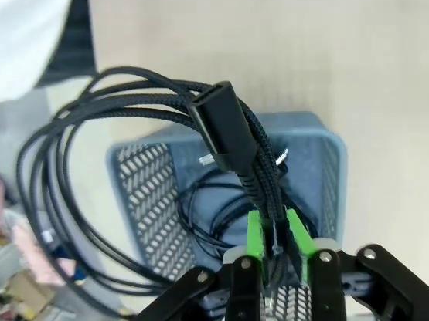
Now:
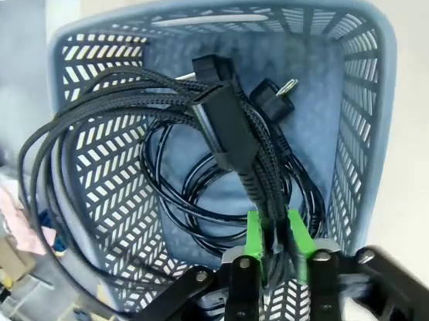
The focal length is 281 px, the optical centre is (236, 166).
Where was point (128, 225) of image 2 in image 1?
[173, 263]
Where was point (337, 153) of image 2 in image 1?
[322, 195]
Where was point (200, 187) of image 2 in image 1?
[223, 228]
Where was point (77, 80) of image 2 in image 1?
[129, 171]
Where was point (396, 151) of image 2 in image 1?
[368, 187]
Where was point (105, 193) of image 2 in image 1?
[157, 244]
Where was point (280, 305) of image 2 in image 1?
[293, 307]
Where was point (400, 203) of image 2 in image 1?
[376, 223]
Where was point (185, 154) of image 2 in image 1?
[209, 205]
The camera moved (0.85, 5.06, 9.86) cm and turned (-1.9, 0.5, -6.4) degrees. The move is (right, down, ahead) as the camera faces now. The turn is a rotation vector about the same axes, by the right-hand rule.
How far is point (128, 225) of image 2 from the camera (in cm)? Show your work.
Same point in image 1: (173, 263)
Lens distortion: too large to triangulate
Estimated depth ~ 28.2 cm
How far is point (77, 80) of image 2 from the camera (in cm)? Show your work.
Same point in image 1: (129, 171)
Lens distortion: too large to triangulate
Estimated depth ~ 19.1 cm
